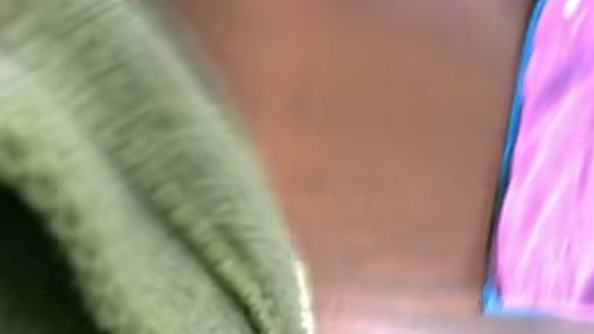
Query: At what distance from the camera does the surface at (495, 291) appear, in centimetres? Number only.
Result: 41
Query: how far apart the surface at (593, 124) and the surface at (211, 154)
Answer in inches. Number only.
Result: 17
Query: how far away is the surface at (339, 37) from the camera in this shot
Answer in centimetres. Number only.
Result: 27
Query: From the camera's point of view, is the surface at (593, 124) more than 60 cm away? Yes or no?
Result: no
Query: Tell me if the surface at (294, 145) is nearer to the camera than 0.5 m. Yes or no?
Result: yes
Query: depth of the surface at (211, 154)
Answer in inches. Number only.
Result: 9
